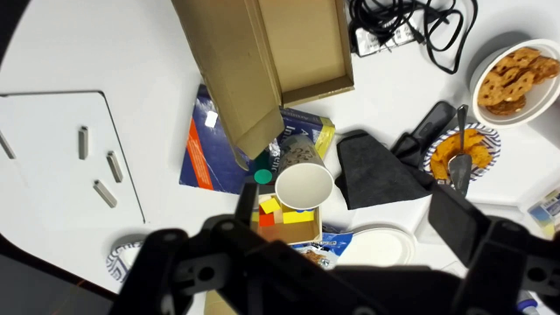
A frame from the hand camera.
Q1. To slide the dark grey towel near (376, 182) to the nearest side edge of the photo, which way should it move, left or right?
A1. right

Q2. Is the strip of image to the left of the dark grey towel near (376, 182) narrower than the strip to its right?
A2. no

